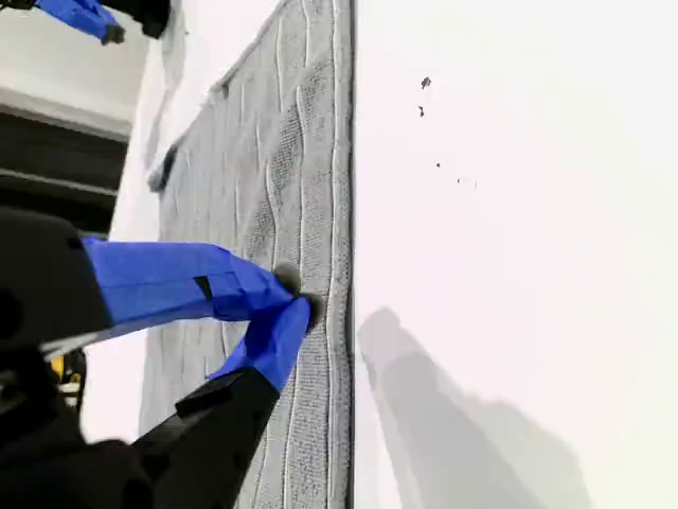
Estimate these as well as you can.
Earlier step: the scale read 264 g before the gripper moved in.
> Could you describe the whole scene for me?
A gripper with blue fingers and dark parts reaches in from the left and touches a grey ribbed cloth. The cloth lies on a white surface that has a few small dark marks, and the gripper casts a shadow to the right.
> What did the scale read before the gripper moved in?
The scale read 264 g.
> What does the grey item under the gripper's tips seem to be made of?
Ribbed knit fabric
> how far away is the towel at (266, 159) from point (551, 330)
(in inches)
~6.7 in
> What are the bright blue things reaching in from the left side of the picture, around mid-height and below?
The gripper's fingers
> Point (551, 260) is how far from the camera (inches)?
I'd say 4.3 in.
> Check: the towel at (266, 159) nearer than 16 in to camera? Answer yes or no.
yes
